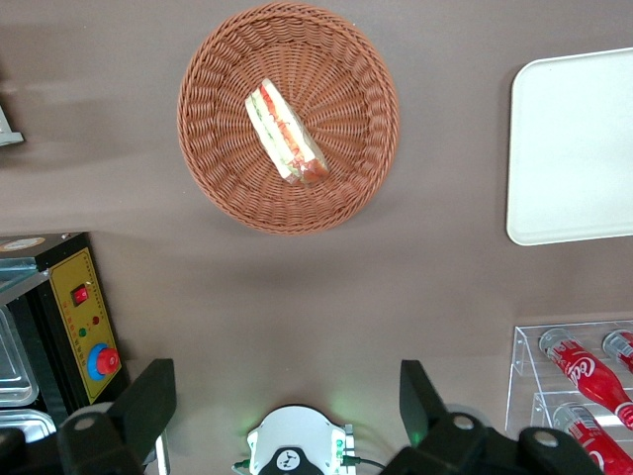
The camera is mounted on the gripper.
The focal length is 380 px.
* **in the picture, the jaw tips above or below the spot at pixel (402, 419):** above
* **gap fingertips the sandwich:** 35.5 cm
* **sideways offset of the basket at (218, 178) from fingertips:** left by 13.1 cm
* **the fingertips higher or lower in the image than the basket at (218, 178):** lower
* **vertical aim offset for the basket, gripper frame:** up by 7.8 cm
